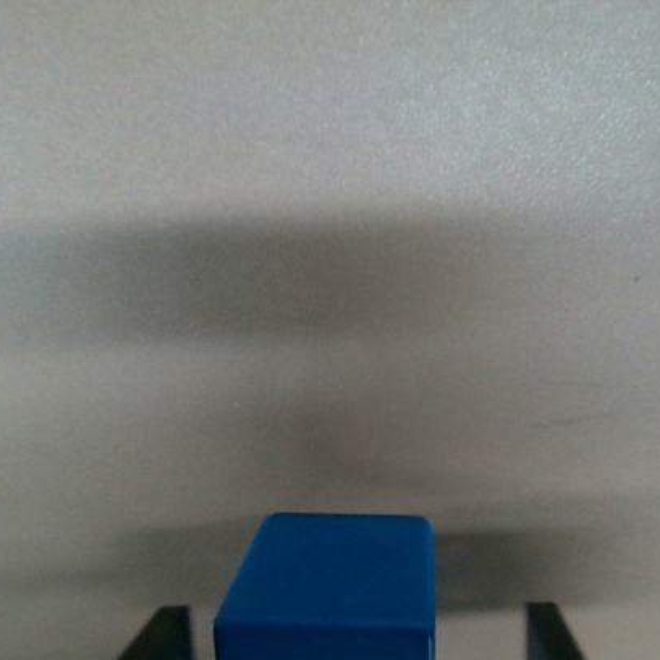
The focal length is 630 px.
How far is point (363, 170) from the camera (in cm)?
15.1
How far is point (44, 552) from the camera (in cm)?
18.5
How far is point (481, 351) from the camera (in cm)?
16.3
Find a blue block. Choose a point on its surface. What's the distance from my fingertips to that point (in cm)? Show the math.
Where the fingertips would meet: at (359, 618), depth ≈ 16.4 cm
Blue block: at (325, 618), depth ≈ 13.3 cm
Ahead = object depth − fingertip depth = 13.3 − 16.4 = -3.1 cm
Right of the fingertips ≈ -0.5 cm
Down from the fingertips ≈ -1.1 cm
Total distance = √(ahead² + right² + down²) = √((-3.1)² + (-0.5)² + (-1.1)²) = 3.3 cm
